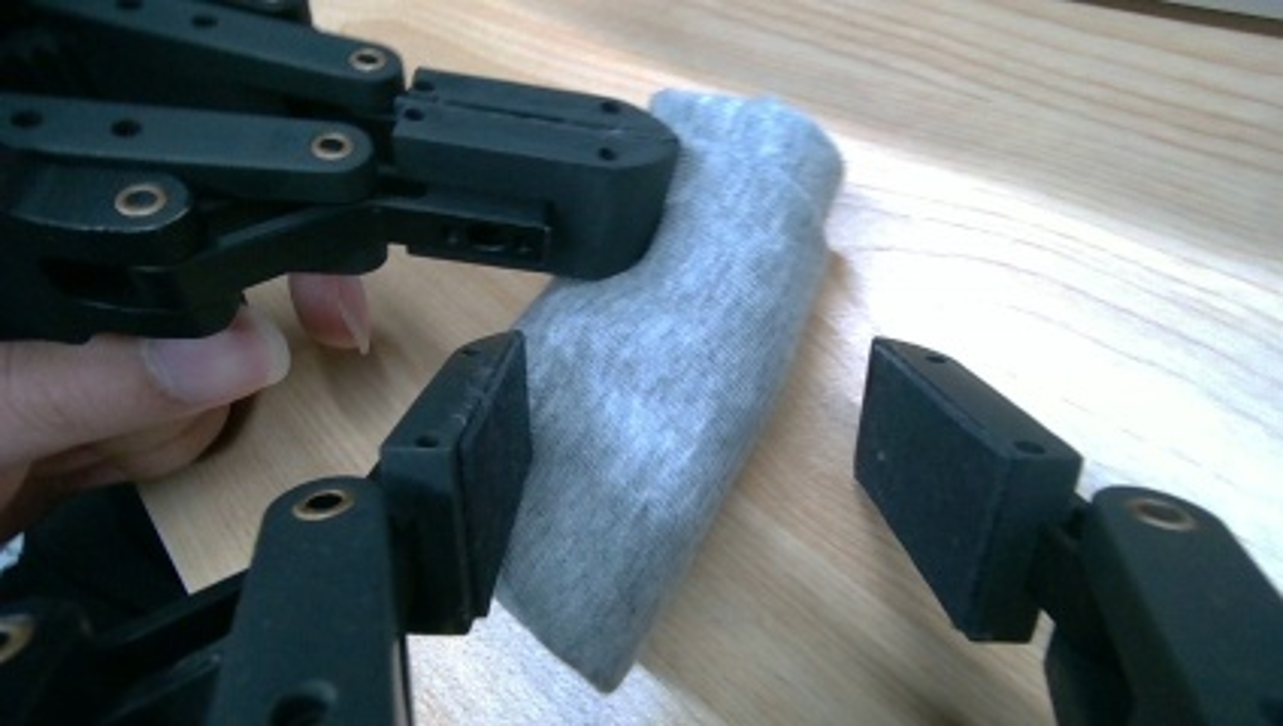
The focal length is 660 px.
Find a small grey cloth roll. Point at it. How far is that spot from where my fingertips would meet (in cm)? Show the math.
Where the fingertips would meet: pixel (692, 401), depth ≈ 11.2 cm
Small grey cloth roll: pixel (661, 343), depth ≈ 8.8 cm
Forward = object depth - fingertip depth = 8.8 - 11.2 = -2.4 cm
Right of the fingertips ≈ -0.6 cm
Down from the fingertips ≈ -0.9 cm
Straight-line distance = √(forward² + right² + down²) = √((-2.4)² + (-0.6)² + (-0.9)²) = 2.6 cm
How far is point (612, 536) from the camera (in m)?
0.08
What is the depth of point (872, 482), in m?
0.09
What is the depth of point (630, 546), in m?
0.08
